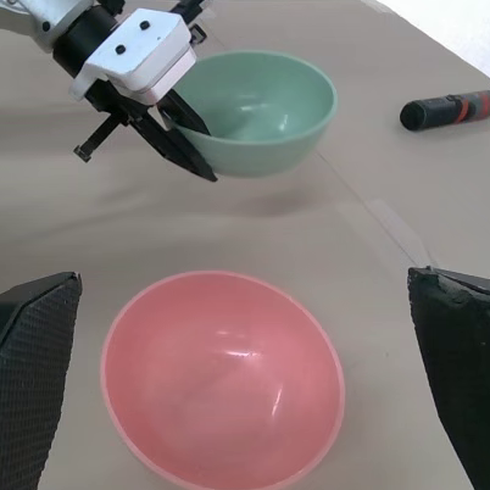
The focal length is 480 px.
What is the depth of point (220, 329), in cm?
32.5
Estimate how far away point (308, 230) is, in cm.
42.0
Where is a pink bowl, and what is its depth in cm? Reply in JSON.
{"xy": [224, 395], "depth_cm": 30.4}
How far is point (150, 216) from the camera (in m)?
0.398
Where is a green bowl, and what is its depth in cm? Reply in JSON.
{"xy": [266, 104], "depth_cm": 40.7}
